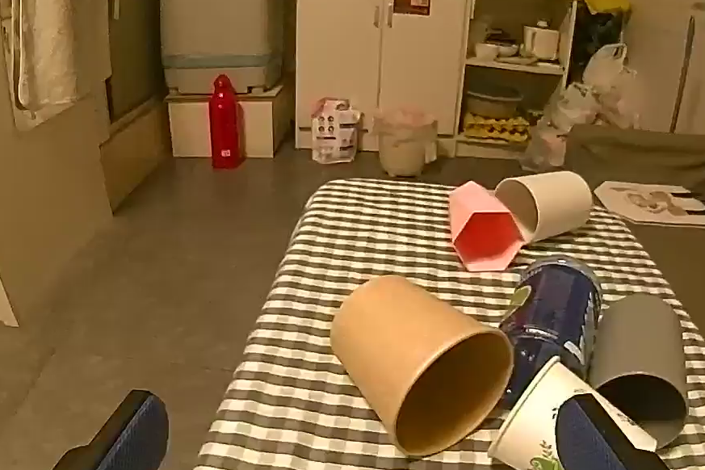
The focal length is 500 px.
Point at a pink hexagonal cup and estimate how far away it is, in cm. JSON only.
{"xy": [483, 231], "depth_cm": 46.7}
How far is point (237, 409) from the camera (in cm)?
30.9
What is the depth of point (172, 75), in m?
1.913
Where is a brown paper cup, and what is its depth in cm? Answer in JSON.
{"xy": [420, 364], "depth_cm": 24.8}
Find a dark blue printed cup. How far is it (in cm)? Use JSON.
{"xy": [553, 314], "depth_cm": 30.5}
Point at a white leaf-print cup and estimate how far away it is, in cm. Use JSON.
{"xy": [540, 436], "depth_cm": 23.7}
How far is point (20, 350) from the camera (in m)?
1.013
